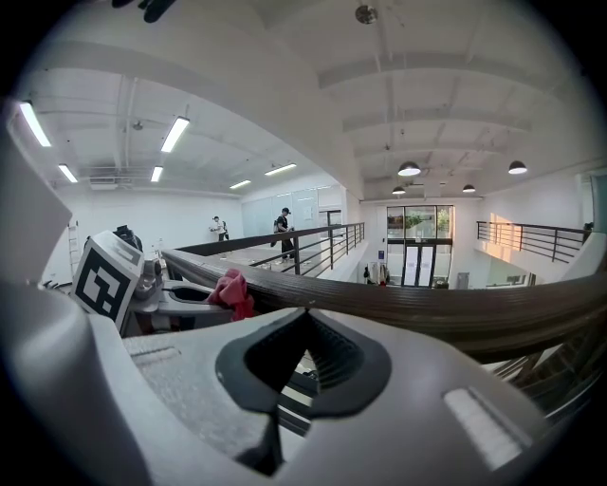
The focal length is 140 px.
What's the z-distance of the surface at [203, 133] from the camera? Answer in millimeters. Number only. 2663
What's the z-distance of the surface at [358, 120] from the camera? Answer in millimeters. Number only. 2892
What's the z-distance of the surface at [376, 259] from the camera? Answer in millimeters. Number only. 6959
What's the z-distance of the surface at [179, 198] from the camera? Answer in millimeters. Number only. 4412
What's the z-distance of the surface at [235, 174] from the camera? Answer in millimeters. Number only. 5639
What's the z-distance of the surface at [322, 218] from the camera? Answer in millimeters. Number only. 8247
